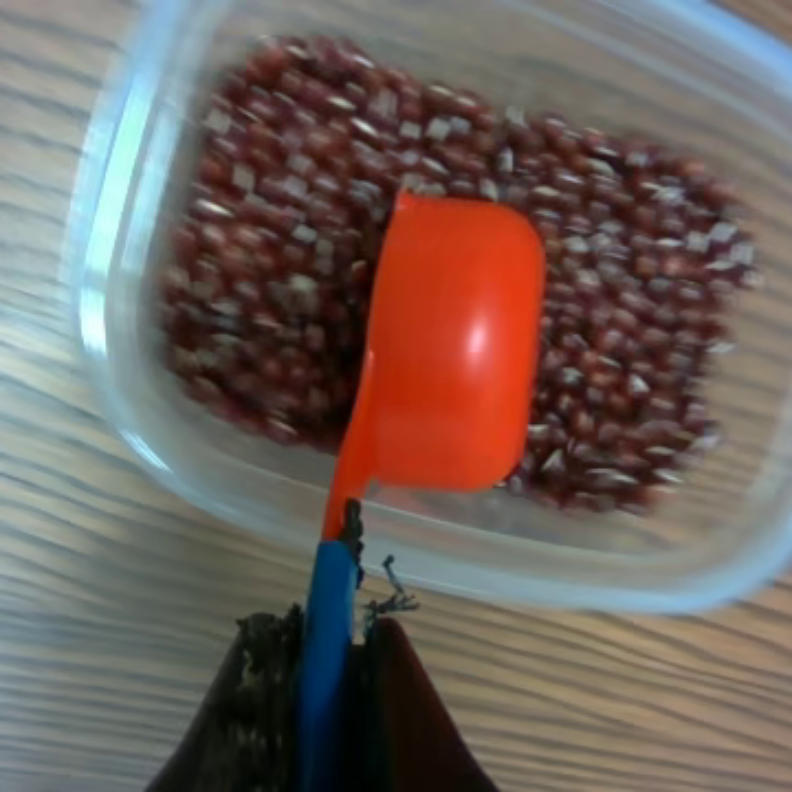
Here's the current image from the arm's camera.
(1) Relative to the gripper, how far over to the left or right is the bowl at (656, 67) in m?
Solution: 0.091 metres right
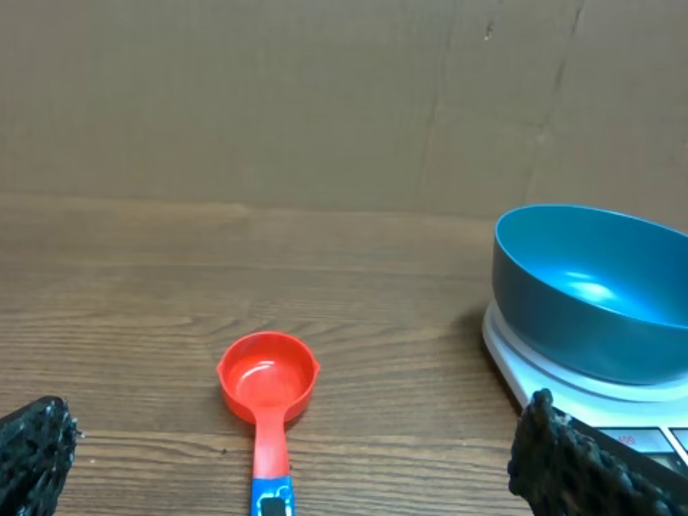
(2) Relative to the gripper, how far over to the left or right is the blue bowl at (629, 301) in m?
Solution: 0.269 metres right
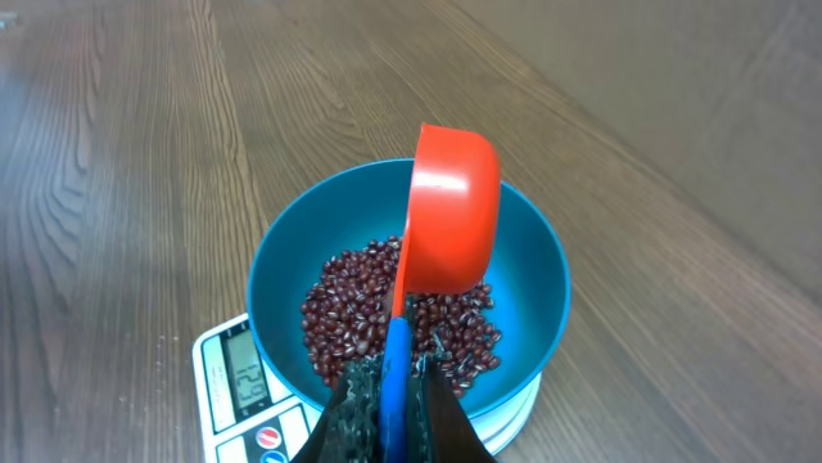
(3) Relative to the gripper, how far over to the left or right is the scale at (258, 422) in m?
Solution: 0.091 metres left
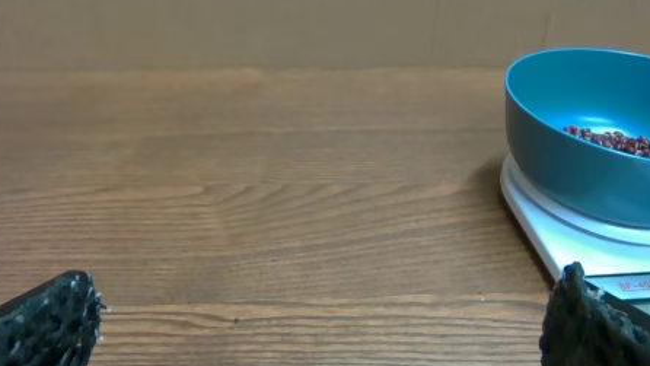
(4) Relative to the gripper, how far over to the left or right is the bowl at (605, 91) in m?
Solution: 0.229 metres right
